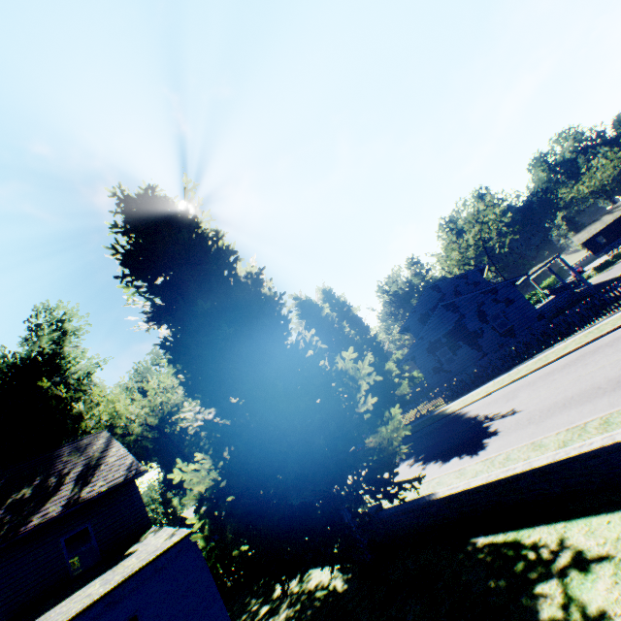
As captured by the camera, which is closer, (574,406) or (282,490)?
(282,490)

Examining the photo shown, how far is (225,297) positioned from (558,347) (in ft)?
59.1

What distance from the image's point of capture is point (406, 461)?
1634 centimetres

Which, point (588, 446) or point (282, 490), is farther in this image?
point (282, 490)

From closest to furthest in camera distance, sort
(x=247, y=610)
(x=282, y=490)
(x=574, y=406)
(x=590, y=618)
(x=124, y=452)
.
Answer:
(x=590, y=618), (x=282, y=490), (x=574, y=406), (x=247, y=610), (x=124, y=452)

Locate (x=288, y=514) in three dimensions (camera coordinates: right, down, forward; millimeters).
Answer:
(-588, 5504, 8367)

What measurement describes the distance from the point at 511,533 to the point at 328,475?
13.6 feet

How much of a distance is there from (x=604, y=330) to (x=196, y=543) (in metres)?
19.4

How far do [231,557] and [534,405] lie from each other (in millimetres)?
15503

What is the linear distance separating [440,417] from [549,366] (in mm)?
7361

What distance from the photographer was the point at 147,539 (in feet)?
41.2

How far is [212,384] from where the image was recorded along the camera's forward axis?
30.2ft

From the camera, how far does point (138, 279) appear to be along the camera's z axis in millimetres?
10453

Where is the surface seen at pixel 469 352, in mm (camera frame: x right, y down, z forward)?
(13372, 3558, 26172)

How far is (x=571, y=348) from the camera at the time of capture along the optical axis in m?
15.3

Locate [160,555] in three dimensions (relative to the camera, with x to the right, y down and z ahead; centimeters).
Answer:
(-487, 796, 1009)

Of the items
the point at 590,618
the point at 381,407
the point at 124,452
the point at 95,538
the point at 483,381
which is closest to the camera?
the point at 590,618

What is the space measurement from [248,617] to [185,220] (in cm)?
1468

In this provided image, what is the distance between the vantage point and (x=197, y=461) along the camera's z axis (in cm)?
2380

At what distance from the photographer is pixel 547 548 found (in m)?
5.32

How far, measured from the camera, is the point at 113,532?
44.5 feet

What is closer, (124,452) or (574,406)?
(574,406)

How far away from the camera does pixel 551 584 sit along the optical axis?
467cm
